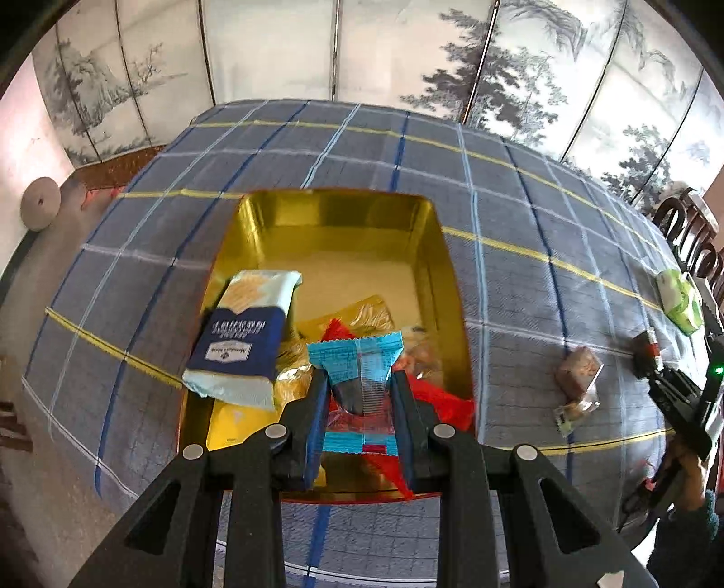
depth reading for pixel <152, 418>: 164 millimeters
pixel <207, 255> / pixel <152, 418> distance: 163 millimeters
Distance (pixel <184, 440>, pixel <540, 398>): 271 millimeters
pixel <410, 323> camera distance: 227 millimeters
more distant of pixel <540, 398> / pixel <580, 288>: pixel <580, 288>
